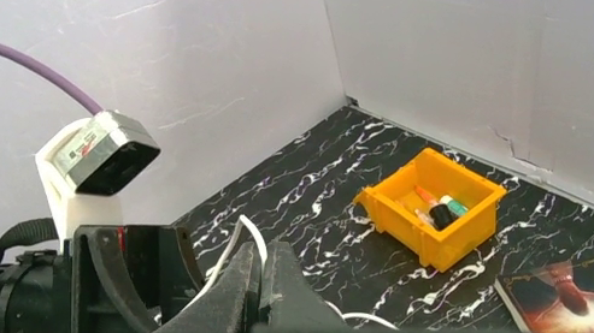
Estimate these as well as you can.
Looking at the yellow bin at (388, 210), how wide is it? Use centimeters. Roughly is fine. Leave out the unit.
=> 14
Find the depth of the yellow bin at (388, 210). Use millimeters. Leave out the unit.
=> 703
